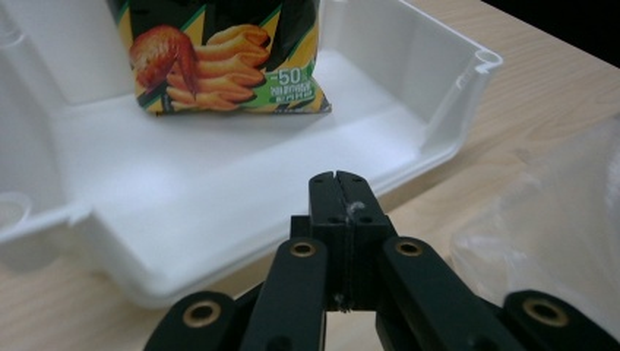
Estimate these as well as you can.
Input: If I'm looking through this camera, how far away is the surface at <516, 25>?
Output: 47.9cm
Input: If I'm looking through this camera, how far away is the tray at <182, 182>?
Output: 21.3cm
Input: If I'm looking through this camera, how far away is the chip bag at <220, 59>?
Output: 20.7cm
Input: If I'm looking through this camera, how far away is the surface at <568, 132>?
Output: 30.9cm
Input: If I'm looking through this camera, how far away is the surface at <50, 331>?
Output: 14.9cm
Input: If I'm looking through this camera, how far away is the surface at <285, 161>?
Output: 23.7cm
